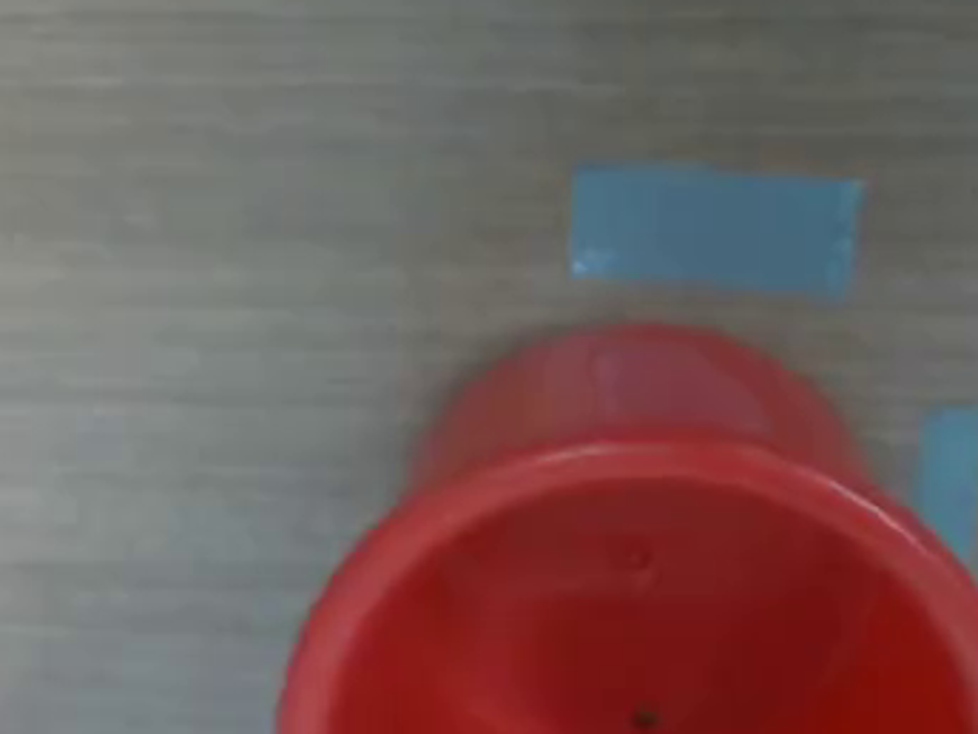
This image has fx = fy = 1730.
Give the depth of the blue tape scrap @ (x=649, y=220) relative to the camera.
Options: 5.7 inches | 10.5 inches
10.5 inches

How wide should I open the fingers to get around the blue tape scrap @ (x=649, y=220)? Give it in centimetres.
1.7 centimetres

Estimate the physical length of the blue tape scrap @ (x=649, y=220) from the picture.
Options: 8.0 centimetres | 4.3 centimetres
4.3 centimetres

